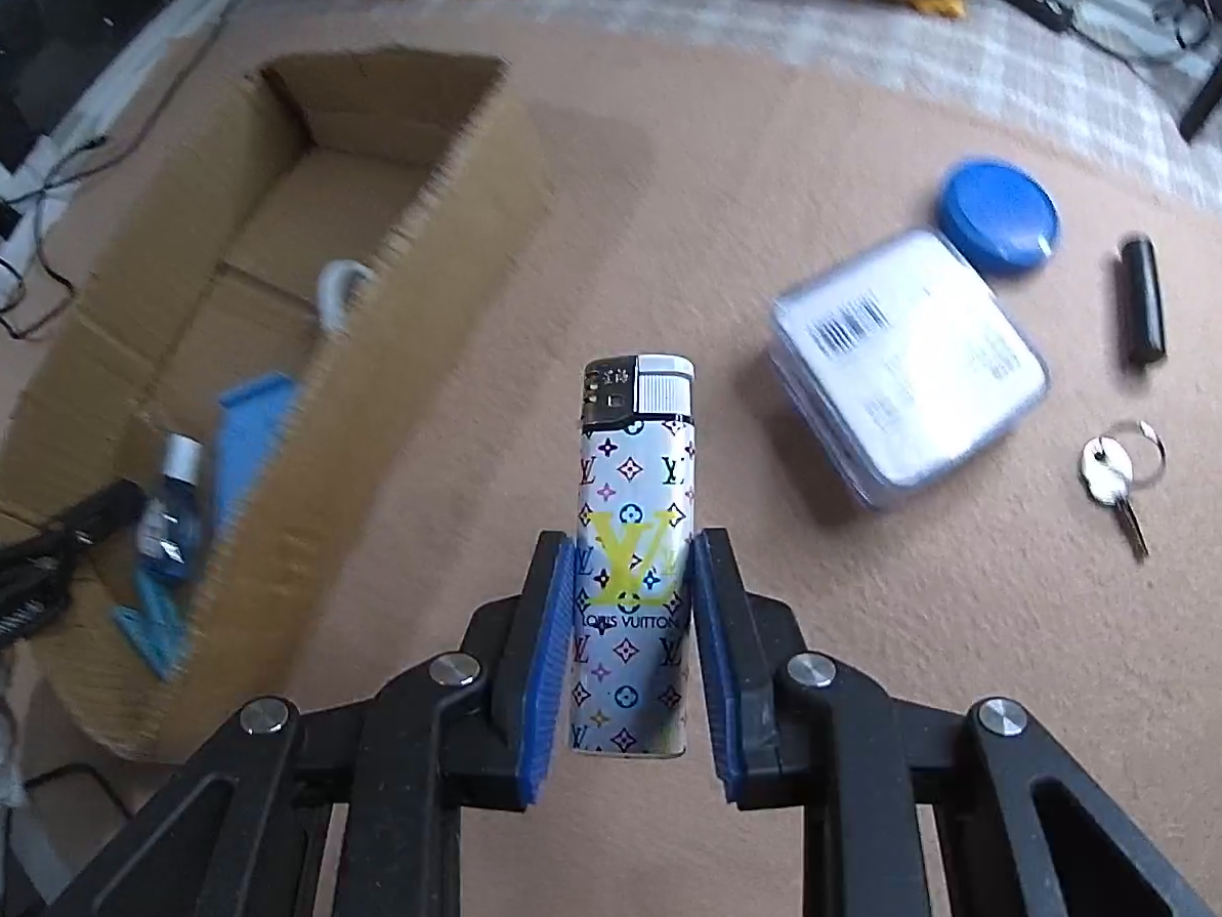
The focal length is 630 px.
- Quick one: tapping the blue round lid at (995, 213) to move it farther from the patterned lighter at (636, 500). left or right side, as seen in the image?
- left
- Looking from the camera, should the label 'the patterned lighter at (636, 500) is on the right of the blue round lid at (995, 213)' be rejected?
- yes
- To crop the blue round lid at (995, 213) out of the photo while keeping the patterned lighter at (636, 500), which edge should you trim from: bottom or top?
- top
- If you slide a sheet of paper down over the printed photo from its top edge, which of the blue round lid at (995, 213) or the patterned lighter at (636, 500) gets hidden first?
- the blue round lid
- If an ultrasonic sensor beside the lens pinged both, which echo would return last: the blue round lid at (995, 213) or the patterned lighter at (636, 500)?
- the blue round lid
